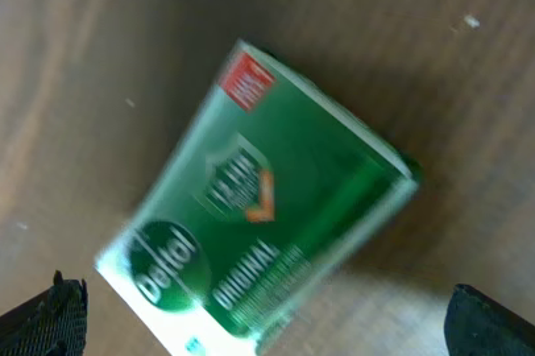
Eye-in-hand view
forward gap from the gripper tips along the tool axis to the green soap carton at (285,182):
1.9 cm
TCP vertical move in camera frame for the green soap carton at (285,182):
up
the green soap carton at (285,182) left-right offset from the jaws:
right 0.5 cm
